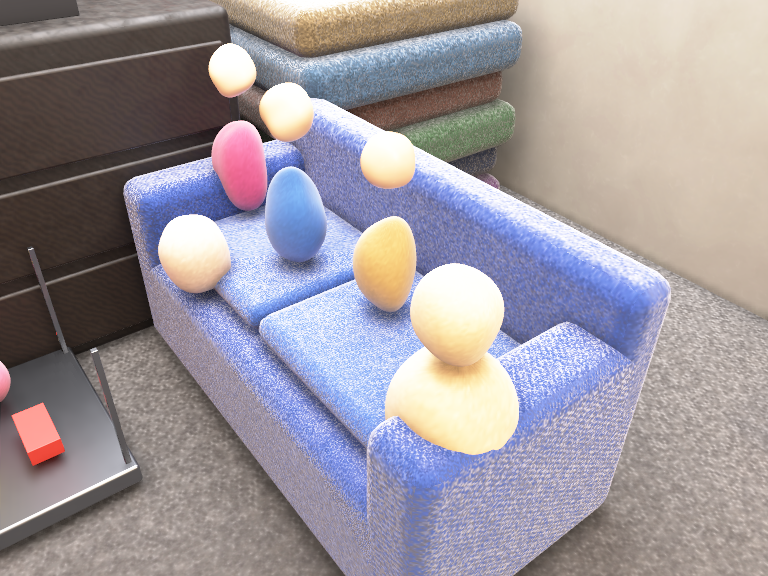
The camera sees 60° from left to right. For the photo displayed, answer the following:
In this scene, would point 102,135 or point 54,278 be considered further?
point 54,278

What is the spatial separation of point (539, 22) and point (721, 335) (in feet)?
4.666

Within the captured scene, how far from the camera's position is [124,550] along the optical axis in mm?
1614

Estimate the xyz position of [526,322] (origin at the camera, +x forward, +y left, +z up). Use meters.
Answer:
(1.545, -0.329, -0.080)

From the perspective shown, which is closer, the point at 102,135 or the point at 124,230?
the point at 102,135

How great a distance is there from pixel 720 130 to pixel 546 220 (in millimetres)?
1183

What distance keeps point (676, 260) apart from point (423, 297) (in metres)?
1.865

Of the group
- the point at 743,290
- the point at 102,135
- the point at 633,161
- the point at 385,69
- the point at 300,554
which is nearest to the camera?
the point at 300,554

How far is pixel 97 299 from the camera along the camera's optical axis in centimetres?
210.8

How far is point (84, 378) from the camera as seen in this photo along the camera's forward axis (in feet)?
6.513

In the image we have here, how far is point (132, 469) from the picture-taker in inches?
67.63

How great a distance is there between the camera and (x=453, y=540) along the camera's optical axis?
1.231 meters

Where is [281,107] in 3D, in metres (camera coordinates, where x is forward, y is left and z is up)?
(1.556, 0.238, 0.420)

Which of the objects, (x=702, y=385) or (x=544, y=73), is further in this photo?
(x=544, y=73)

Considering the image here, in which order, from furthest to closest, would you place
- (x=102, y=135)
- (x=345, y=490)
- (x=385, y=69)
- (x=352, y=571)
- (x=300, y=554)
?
1. (x=385, y=69)
2. (x=102, y=135)
3. (x=300, y=554)
4. (x=352, y=571)
5. (x=345, y=490)

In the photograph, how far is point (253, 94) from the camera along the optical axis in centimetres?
240.0

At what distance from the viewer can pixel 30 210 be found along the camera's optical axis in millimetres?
1854

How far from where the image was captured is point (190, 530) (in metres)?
1.661

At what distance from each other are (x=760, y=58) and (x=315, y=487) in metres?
1.884

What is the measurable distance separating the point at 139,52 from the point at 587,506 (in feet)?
5.492

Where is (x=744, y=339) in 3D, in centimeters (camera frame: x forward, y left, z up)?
(230.3, -124.1, -17.7)

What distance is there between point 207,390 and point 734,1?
202.8 centimetres

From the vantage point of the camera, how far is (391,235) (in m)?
1.519
